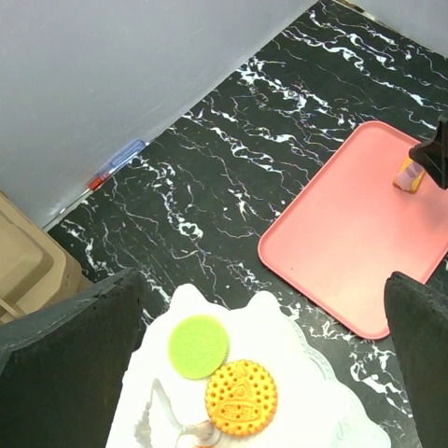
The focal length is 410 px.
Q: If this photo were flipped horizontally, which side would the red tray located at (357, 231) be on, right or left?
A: Left
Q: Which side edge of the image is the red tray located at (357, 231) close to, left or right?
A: Right
